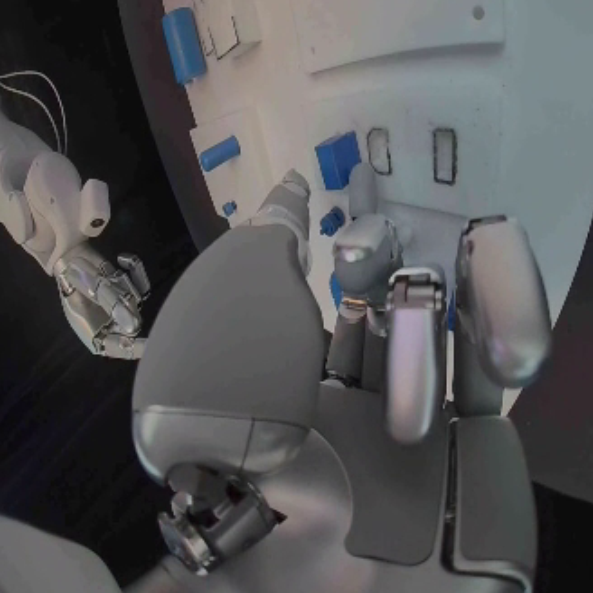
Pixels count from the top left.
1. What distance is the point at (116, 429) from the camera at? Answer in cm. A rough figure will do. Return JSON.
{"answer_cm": 69}
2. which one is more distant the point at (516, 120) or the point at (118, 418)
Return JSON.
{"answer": "point at (118, 418)"}
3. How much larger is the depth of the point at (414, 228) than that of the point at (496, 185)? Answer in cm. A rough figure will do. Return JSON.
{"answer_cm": 5}
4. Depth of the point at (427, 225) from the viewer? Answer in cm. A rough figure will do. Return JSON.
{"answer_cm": 13}
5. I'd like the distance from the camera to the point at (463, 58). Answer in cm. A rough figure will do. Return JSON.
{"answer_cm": 7}
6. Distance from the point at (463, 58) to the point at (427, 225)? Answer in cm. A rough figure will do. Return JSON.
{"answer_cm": 8}
